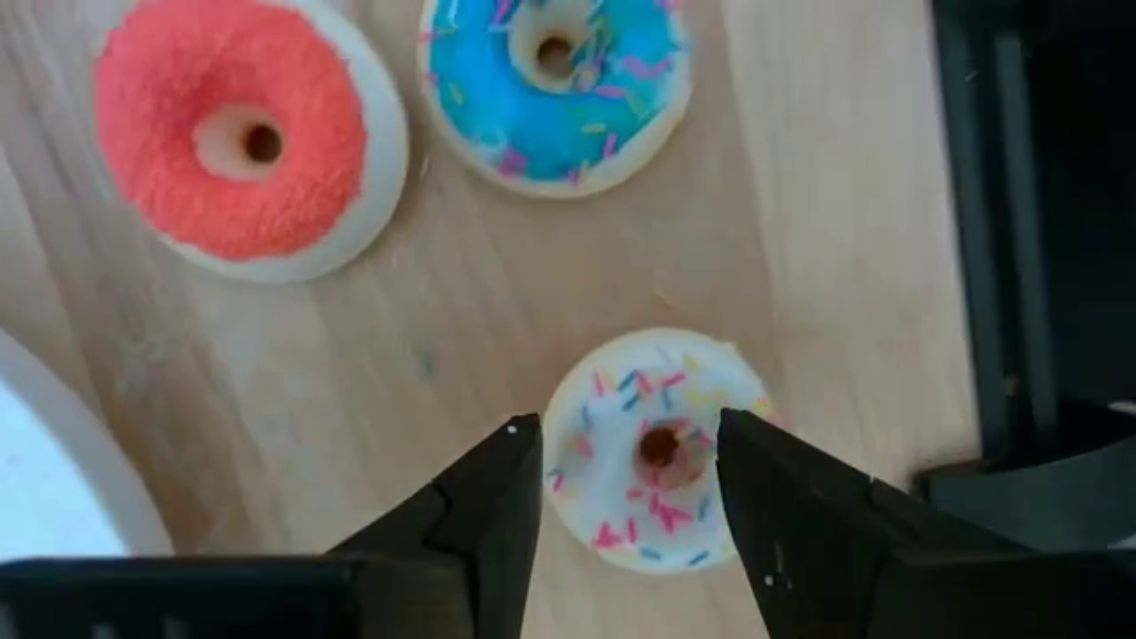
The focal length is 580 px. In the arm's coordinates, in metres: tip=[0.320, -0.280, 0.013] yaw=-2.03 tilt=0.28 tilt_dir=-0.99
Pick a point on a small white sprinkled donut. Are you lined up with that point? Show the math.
Small white sprinkled donut: pixel (655, 469)
Where the gripper would land: (623, 421)
Error right in the picture ≈ 0.007 m
Error up in the picture ≈ -0.011 m
Picture right, in the arm's axes = (cos(yaw), sin(yaw)) = (cos(-2.03), sin(-2.03)) = (-0.443, -0.896)
Picture up, in the arm's axes = (-sin(yaw), cos(yaw)) = (0.896, -0.443)
Move = error right × picture right + error up × picture up = 0.007 × (-0.443, -0.896) + (-0.011) × (0.896, -0.443) = (-0.013, -0.001) m
Target = tip + move = (0.320, -0.280) + (-0.013, -0.001) = (0.307, -0.281) m
Distance to move = √((-0.013)² + (-0.001)²) = 0.013 m
Lined up (within 0.02 m)? 0.013 < 0.02, so yes
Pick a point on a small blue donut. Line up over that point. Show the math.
Small blue donut: pixel (554, 73)
Where the gripper would land: (623, 421)
Error right in the picture ≈ -0.013 m
Error up in the picture ≈ 0.064 m
Picture right, in the arm's axes = (cos(yaw), sin(yaw)) = (cos(-2.03), sin(-2.03)) = (-0.443, -0.896)
Picture up, in the arm's axes = (-sin(yaw), cos(yaw)) = (0.896, -0.443)
Move = error right × picture right + error up × picture up = -0.013 × (-0.443, -0.896) + 0.064 × (0.896, -0.443) = (0.063, -0.017) m
Target = tip + move = (0.320, -0.280) + (0.063, -0.017) = (0.383, -0.297) m
Distance to move = √(0.063² + (-0.017)²) = 0.065 m
Lined up already (within 0.02 m)? 0.065 ≥ 0.02, so no
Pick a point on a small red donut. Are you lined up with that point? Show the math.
Small red donut: pixel (233, 132)
Where the gripper would land: (623, 421)
Error right in the picture ≈ -0.069 m
Error up in the picture ≈ 0.053 m
Picture right, in the arm's axes = (cos(yaw), sin(yaw)) = (cos(-2.03), sin(-2.03)) = (-0.443, -0.896)
Picture up, in the arm's axes = (-sin(yaw), cos(yaw)) = (0.896, -0.443)
Move = error right × picture right + error up × picture up = -0.069 × (-0.443, -0.896) + 0.053 × (0.896, -0.443) = (0.078, 0.038) m
Target = tip + move = (0.320, -0.280) + (0.078, 0.038) = (0.398, -0.242) m
Distance to move = √(0.078² + 0.038²) = 0.087 m
Lined up (within 0.02 m)? 0.087 ≥ 0.02, so no
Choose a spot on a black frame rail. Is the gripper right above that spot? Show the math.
Black frame rail: pixel (1039, 233)
Where the gripper would land: (623, 421)
Error right in the picture ≈ 0.097 m
Error up in the picture ≈ 0.036 m
Picture right, in the arm's axes = (cos(yaw), sin(yaw)) = (cos(-2.03), sin(-2.03)) = (-0.443, -0.896)
Picture up, in the arm's axes = (-sin(yaw), cos(yaw)) = (0.896, -0.443)
Move = error right × picture right + error up × picture up = 0.097 × (-0.443, -0.896) + 0.036 × (0.896, -0.443) = (-0.011, -0.103) m
Target = tip + move = (0.320, -0.280) + (-0.011, -0.103) = (0.309, -0.383) m
Distance to move = √((-0.011)² + (-0.103)²) = 0.104 m
Lined up (within 0.02 m)? 0.104 ≥ 0.02, so no
